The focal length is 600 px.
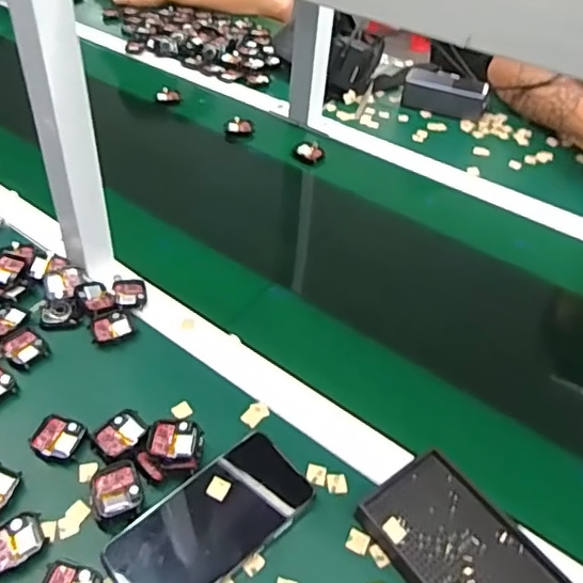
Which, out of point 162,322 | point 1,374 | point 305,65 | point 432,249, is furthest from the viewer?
point 432,249

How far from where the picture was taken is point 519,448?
58.9 cm

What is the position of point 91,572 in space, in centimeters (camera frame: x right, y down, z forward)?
(-15.4, 20.9, 46.6)

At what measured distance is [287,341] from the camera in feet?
2.160

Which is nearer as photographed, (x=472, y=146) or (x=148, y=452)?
(x=148, y=452)

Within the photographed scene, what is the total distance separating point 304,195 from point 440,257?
16.13 inches

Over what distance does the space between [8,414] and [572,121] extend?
85.8cm

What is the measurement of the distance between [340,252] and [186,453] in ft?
2.961

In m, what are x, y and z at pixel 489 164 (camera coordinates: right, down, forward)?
(0.288, -0.192, 0.898)

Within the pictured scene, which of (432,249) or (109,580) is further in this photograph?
(432,249)

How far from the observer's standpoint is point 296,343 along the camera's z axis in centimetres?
65.7

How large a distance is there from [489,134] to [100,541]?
2.634 feet

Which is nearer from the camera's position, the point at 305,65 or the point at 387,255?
the point at 305,65

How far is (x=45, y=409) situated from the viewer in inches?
22.16

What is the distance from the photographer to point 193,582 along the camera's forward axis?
0.468 m

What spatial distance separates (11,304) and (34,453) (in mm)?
179

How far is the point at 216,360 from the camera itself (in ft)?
2.028

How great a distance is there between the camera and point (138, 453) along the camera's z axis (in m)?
0.519

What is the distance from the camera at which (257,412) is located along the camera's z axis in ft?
1.888

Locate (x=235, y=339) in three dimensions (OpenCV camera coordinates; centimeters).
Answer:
(-6.3, 4.8, 64.9)

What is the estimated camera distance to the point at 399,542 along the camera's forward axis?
49.3 centimetres

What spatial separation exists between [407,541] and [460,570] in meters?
0.041

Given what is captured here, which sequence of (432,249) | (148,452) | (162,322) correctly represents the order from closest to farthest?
1. (148,452)
2. (162,322)
3. (432,249)
